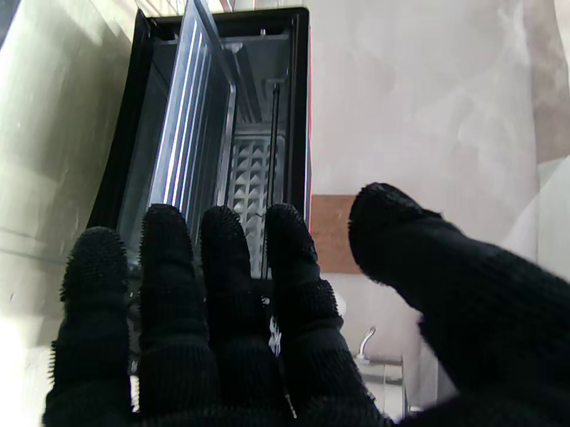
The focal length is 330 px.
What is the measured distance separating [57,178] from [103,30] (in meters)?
0.15

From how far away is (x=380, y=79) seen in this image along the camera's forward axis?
674 millimetres

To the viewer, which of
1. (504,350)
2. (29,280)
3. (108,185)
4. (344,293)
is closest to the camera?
(504,350)

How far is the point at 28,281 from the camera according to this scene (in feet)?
0.73

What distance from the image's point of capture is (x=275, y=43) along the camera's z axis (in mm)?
326

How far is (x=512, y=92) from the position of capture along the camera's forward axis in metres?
0.64

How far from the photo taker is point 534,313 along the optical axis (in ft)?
0.19

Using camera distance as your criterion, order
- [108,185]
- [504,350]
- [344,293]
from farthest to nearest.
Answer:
[344,293]
[108,185]
[504,350]

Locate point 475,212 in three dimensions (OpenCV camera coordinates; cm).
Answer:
(35.8, -0.2, 61.8)

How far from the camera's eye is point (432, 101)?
2.115 feet

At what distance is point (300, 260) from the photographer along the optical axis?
0.381 feet

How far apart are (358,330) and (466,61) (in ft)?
1.88

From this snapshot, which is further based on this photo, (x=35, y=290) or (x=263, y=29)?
(x=263, y=29)

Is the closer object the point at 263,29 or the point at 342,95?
the point at 263,29

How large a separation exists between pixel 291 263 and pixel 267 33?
28.3cm

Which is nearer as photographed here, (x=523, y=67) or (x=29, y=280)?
(x=29, y=280)

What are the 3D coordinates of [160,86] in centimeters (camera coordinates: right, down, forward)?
(-12.7, -13.0, 32.7)

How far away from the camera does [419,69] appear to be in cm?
66.7

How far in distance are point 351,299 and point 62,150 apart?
0.49 m

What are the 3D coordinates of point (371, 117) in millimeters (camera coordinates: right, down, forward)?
(173, -193, 656)

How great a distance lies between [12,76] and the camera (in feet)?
0.67

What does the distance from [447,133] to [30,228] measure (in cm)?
65.8

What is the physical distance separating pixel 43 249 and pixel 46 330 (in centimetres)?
6.2
